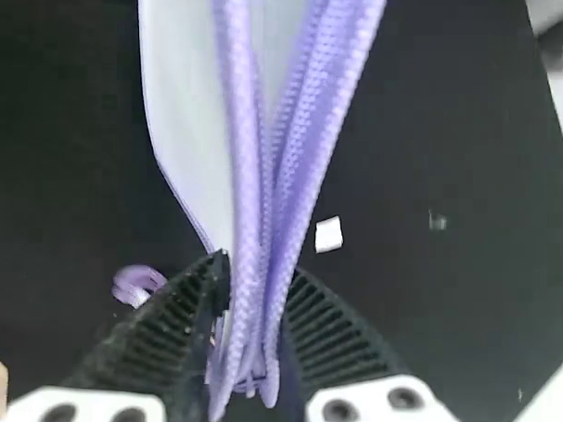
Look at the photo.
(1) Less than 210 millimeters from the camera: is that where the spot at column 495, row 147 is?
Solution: No.
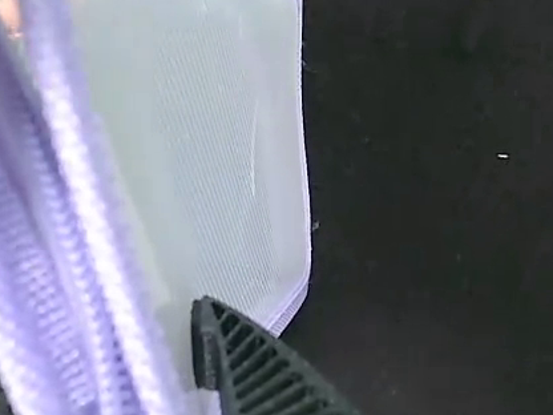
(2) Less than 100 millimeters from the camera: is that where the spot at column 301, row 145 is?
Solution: No.
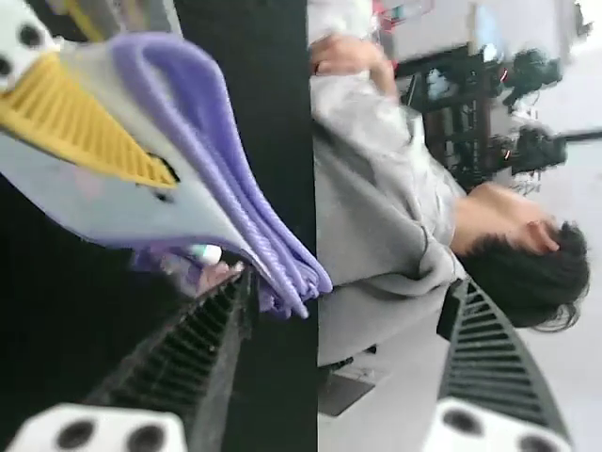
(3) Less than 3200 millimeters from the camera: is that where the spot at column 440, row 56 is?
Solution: Yes.
